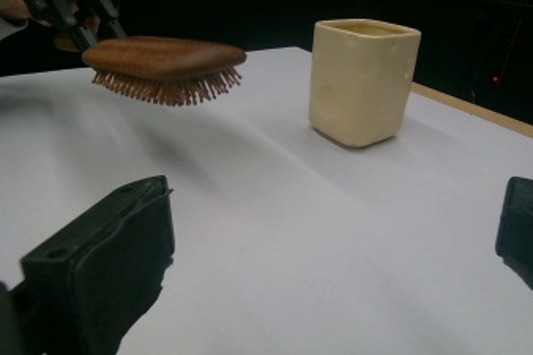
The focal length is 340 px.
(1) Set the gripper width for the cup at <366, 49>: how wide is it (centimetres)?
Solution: 9.5 centimetres
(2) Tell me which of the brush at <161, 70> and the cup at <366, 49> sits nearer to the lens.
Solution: The brush
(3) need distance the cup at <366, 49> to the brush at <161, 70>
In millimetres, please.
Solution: 163 millimetres
